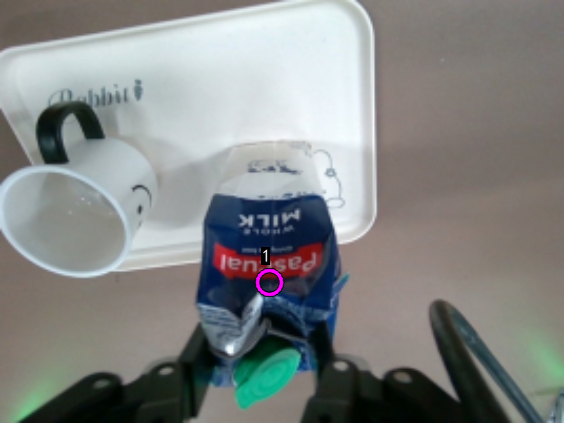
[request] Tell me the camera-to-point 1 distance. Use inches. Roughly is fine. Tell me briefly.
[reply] Roughly 5 in from the viewpoint.
